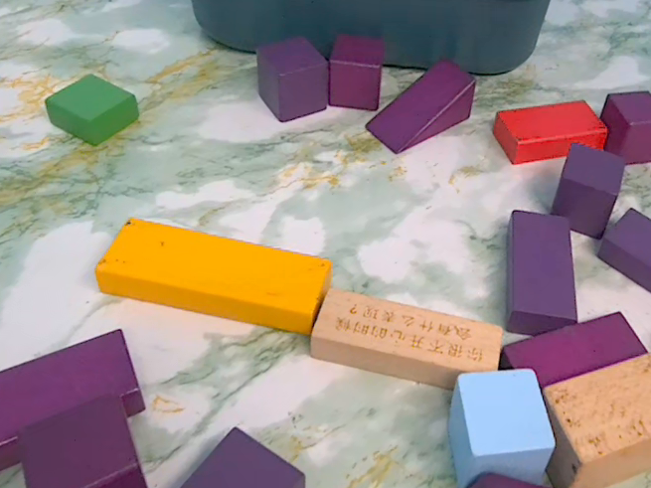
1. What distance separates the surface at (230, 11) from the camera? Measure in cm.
40.1 centimeters
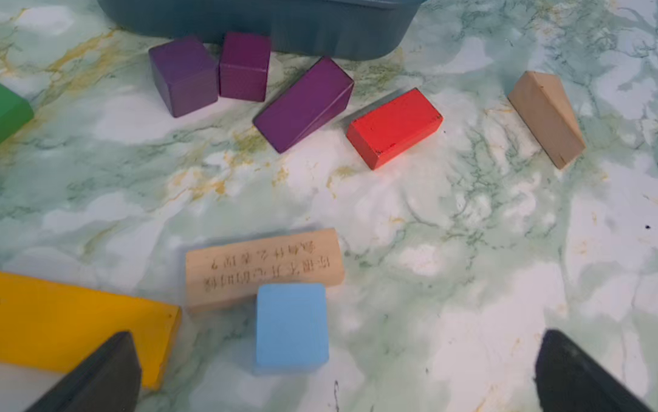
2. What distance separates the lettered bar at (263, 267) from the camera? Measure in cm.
20.9 centimeters
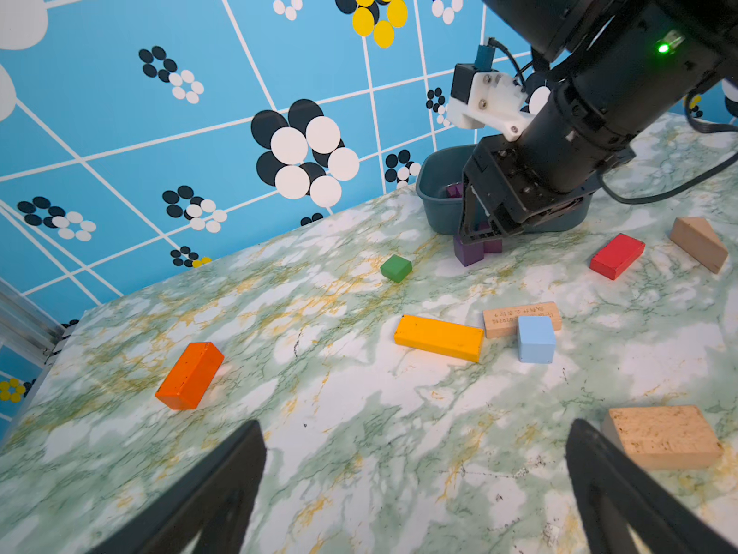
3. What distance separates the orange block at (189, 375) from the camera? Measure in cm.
35.7 centimeters
